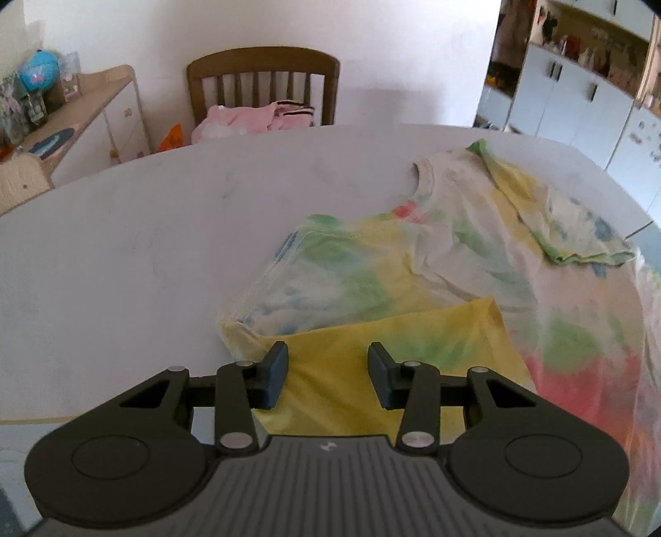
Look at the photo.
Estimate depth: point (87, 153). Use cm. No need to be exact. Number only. 39
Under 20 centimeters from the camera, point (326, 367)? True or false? true
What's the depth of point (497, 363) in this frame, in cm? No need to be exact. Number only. 15
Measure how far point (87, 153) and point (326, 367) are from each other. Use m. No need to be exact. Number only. 0.55
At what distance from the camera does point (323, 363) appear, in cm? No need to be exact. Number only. 15
